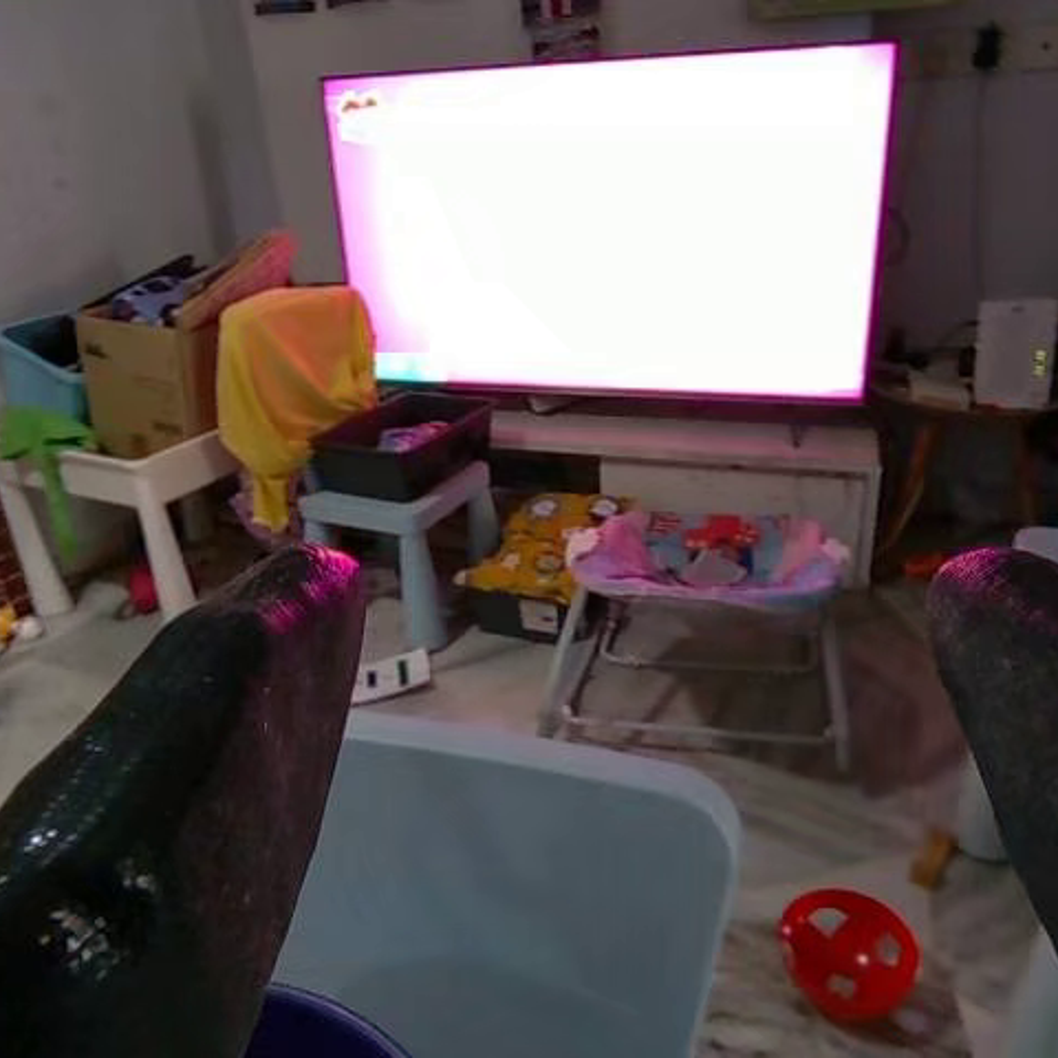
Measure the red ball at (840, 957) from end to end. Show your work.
Physical span ≈ 13.6 cm
Opposite edges: (798, 985), (901, 917)
Span in the image = √((901 - 798)² + (985 - 917)²) = 123 px
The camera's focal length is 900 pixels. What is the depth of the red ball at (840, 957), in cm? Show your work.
Depth = focal length × physical span / span in the image = 900 × 13.6 / 123 = 99.5 cm
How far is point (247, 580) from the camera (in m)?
0.09
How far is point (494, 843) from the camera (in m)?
0.44
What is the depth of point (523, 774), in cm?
43.2
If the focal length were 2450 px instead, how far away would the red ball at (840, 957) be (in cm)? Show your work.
Depth = focal length × physical span / span in the image = 2450 × 13.6 / 123 = 270.9 cm
